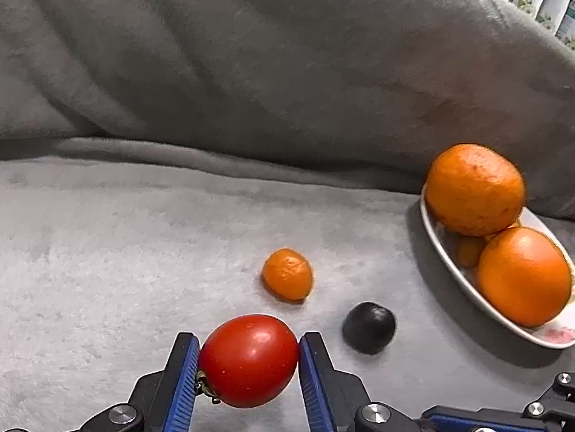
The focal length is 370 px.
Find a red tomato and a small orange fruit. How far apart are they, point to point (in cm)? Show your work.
Red tomato: at (248, 360), depth ≈ 11.0 cm
Small orange fruit: at (524, 272), depth ≈ 18.6 cm
Offset across the image ≈ 17.2 cm
Depth offset = 18.6 - 11.0 = 7.6 cm
Distance = √(offset across the image² + depth offset²) = √(17.2² + 7.6²) = 18.8 cm
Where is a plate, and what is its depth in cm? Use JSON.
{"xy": [561, 332], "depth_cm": 19.6}
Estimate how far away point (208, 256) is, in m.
0.209
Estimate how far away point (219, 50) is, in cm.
20.1
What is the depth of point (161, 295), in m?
0.184
